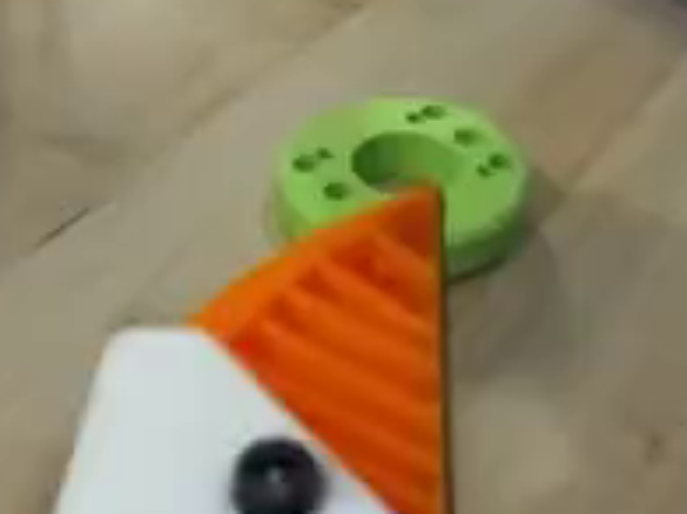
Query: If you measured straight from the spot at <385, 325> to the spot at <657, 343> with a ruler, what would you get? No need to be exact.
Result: Approximately 27 cm.
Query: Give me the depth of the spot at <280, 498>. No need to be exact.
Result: Approximately 13 cm.
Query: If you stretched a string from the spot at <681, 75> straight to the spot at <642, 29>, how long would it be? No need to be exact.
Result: Approximately 4 cm.
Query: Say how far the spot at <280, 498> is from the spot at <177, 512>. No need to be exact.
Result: Approximately 1 cm.
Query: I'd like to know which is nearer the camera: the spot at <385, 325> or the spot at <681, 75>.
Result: The spot at <385, 325>.
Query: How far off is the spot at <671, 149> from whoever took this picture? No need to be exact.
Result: Approximately 49 cm.
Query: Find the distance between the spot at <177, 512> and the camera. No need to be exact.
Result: Approximately 13 cm.
